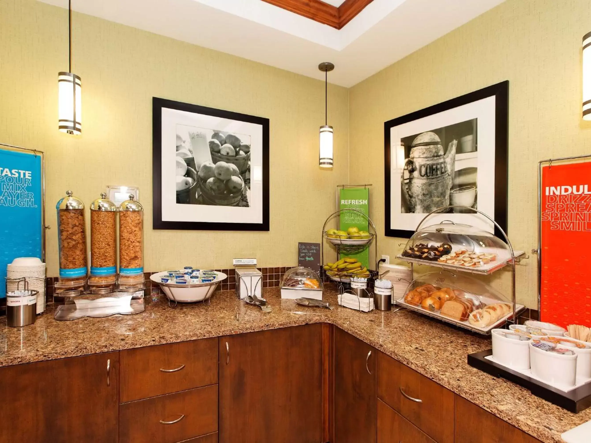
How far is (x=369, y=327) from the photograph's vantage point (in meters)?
1.69

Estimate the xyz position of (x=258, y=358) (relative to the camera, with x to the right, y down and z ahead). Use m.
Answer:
(-0.20, 0.73, 1.68)

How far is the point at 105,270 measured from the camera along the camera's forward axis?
1.80 m

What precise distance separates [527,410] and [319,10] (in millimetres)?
2421

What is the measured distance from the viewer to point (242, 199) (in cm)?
242

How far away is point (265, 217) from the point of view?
252cm

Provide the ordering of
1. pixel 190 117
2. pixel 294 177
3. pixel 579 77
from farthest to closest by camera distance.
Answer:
pixel 294 177, pixel 190 117, pixel 579 77

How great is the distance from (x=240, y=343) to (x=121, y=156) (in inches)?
55.5

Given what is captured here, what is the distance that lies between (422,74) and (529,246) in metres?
1.32

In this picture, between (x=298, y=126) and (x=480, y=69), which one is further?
(x=298, y=126)

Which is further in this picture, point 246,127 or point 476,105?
point 246,127

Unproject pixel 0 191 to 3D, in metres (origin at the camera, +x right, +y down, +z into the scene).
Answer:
(-1.54, -0.15, 1.59)

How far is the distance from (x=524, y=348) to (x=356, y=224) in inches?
62.8

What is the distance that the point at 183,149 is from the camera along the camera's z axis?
2.20 meters

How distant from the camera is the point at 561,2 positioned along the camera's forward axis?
1.55 m

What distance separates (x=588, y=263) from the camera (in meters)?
1.44

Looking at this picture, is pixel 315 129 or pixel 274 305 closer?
pixel 274 305

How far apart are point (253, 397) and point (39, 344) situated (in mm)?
1027

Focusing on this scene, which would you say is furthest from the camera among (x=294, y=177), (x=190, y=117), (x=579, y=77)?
(x=294, y=177)

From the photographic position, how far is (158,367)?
4.71ft

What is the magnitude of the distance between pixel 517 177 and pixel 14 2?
2.96 meters

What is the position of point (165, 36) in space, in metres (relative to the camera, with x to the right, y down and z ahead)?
(-0.90, -1.27, 2.15)

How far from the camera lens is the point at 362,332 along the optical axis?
1.63 meters
